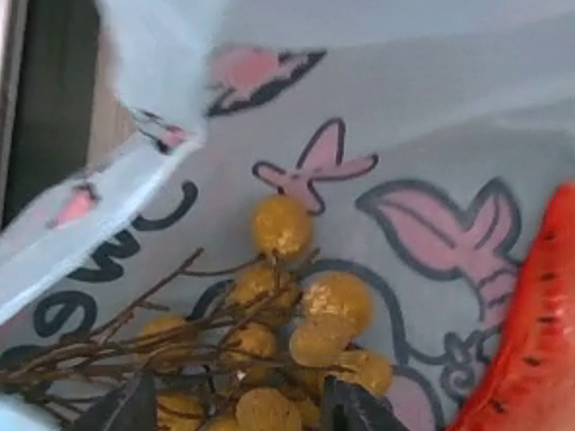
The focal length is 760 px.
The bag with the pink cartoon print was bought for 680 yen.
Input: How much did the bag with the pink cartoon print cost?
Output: The bag with the pink cartoon print cost 680 yen.
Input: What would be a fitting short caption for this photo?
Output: Yellow berries on a printed bag
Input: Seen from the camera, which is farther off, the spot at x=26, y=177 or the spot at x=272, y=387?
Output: the spot at x=26, y=177
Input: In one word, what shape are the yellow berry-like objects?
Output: Round
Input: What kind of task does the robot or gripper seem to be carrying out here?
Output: Handling items in a bag
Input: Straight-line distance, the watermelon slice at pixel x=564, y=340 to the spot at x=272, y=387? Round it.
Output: 11cm
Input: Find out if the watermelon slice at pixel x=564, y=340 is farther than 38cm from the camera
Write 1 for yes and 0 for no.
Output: 0
